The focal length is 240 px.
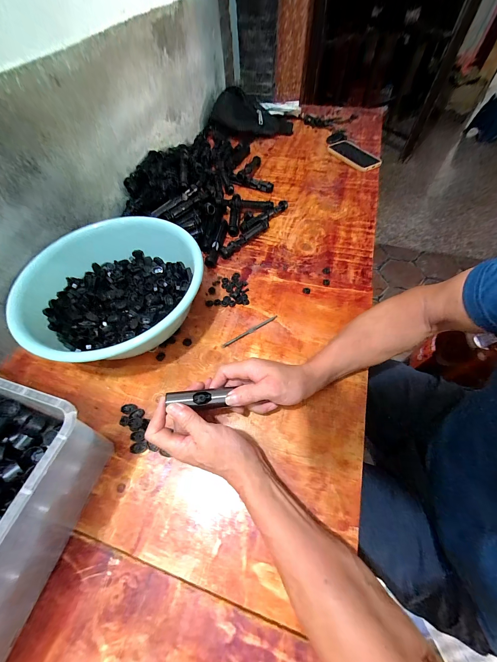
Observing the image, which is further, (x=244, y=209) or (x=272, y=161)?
(x=272, y=161)

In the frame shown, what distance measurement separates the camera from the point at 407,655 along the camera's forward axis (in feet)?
0.643

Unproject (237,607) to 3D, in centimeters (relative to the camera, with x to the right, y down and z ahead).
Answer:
(-1.1, 30.2, 26.1)

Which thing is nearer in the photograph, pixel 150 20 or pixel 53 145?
pixel 53 145

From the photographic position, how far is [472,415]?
1.025 ft

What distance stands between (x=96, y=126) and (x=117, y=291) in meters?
0.346

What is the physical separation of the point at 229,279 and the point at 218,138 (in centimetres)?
62.2

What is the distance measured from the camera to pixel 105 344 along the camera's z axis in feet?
1.372

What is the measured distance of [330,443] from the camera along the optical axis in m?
0.336

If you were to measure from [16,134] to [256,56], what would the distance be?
1.796 metres

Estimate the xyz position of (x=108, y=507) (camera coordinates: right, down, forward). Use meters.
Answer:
(-0.182, 0.231, 0.313)

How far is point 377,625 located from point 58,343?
1.666ft

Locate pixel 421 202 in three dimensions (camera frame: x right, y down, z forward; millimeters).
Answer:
(1234, -914, 1698)

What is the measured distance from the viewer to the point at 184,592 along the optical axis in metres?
0.268

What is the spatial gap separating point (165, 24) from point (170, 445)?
969 millimetres

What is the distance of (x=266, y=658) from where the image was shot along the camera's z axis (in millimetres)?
241

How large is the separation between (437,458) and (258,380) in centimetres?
31.6

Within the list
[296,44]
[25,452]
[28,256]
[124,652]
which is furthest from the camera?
[296,44]

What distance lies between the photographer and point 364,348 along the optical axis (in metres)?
0.350

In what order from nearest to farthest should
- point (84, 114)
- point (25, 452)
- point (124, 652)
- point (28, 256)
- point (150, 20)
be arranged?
point (124, 652) → point (25, 452) → point (28, 256) → point (84, 114) → point (150, 20)

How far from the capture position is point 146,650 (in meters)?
0.245

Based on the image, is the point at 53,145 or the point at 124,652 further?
the point at 53,145

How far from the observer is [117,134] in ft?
1.800
